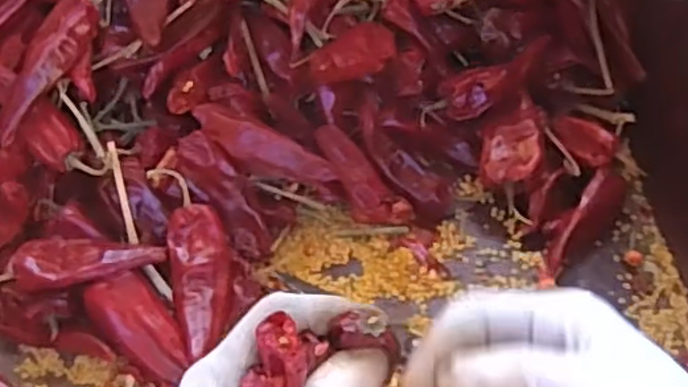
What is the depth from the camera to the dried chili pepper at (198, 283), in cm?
42.7
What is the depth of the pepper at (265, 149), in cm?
45.2
